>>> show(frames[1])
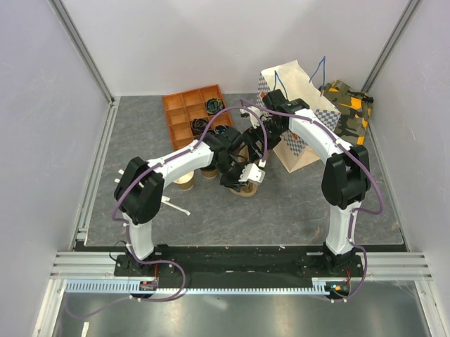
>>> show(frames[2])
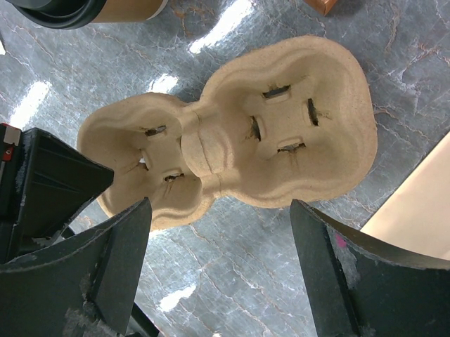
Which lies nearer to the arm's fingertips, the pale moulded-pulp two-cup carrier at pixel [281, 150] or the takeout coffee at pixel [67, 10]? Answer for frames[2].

The pale moulded-pulp two-cup carrier

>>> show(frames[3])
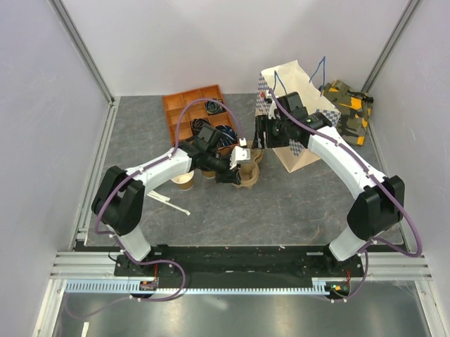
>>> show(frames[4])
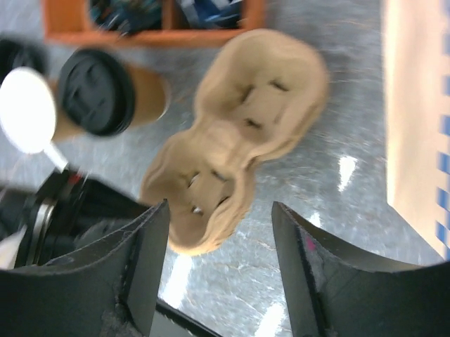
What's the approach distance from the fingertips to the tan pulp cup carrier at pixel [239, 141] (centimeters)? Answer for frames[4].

9.3 cm

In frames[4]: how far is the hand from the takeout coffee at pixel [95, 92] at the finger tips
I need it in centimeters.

18.6 cm

